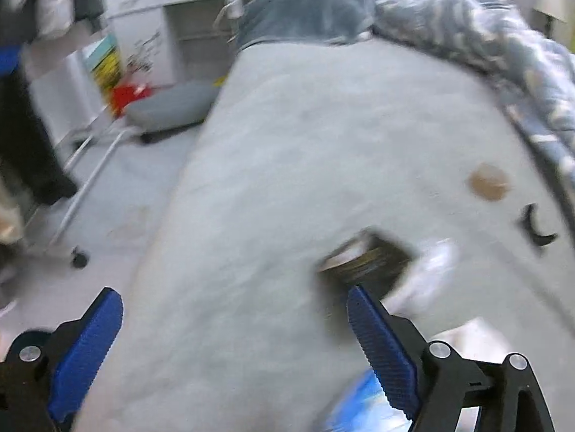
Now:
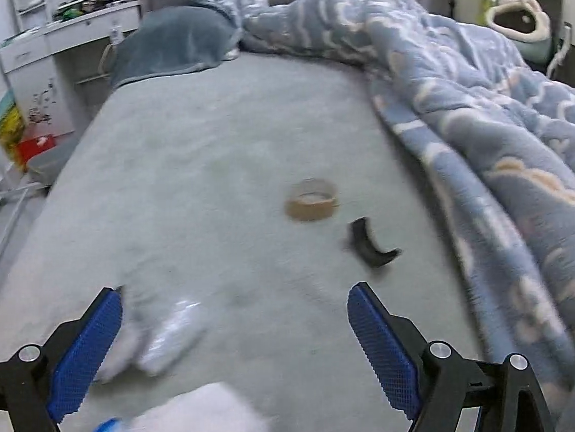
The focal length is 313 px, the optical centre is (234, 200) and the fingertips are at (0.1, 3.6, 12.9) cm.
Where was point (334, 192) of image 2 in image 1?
[504, 179]
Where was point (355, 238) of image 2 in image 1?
[525, 220]
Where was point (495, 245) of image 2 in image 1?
out of view
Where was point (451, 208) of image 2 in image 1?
out of view
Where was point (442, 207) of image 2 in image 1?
[573, 210]
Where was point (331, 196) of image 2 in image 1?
[503, 182]
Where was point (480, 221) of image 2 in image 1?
out of view
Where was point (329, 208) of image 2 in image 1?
[501, 192]
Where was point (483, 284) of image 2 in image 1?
out of view
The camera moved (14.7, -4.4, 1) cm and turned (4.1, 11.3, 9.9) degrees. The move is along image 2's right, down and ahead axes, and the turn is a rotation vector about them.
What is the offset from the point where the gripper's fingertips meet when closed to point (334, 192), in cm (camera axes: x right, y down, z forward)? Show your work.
In image 1: (504, 179)
Lens distortion: too large to triangulate
Depth ≈ 30.3 cm
Right of the camera ≈ 10.1 cm
Down from the camera ≈ -0.8 cm
Offset = (right, down, depth) - fingertips = (10.1, -0.8, 30.3) - (0.1, 3.6, 12.9) = (10.0, -4.4, 17.4) cm
Would closing now pinch that exact spot? no
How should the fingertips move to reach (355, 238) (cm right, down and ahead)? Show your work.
In image 1: (525, 220)
Lens distortion: too large to triangulate
Depth ≈ 26.1 cm
Right of the camera ≈ 10.7 cm
Down from the camera ≈ 3.4 cm
Offset = (right, down, depth) - fingertips = (10.7, 3.4, 26.1) - (0.1, 3.6, 12.9) = (10.6, -0.2, 13.2) cm
Would closing now pinch that exact spot? no
